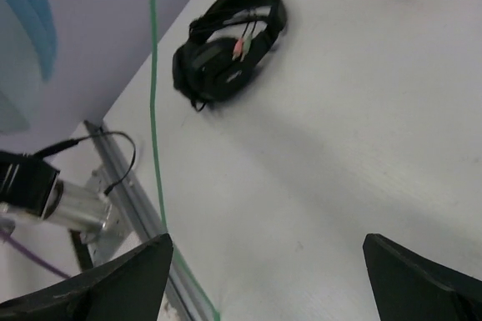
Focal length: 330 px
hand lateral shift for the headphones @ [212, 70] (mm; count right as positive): -69
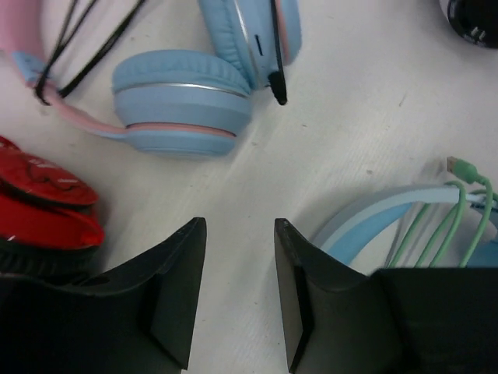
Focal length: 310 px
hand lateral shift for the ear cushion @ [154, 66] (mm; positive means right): -42
